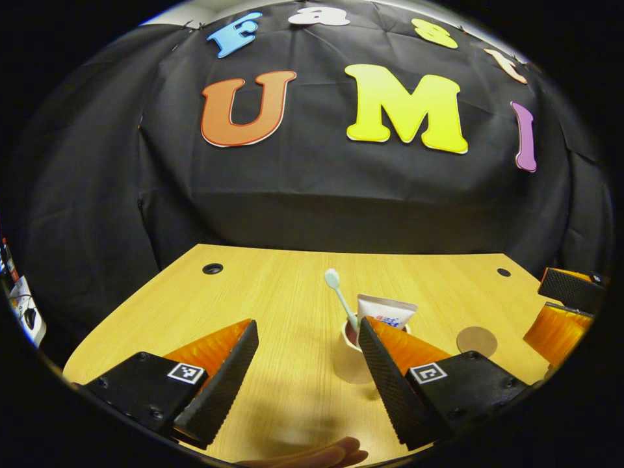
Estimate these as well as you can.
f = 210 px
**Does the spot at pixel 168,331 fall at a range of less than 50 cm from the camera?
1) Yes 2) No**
1

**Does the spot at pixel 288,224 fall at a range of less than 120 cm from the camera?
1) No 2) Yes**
2

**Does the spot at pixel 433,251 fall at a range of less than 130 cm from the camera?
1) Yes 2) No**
1

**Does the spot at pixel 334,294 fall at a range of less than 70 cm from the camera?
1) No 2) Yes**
2

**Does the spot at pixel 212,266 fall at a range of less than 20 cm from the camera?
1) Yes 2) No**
2

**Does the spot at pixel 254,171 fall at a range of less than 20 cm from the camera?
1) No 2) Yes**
1

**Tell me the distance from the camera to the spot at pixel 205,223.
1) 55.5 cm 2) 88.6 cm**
1

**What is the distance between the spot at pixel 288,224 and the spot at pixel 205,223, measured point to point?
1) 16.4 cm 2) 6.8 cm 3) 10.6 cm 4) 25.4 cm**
4

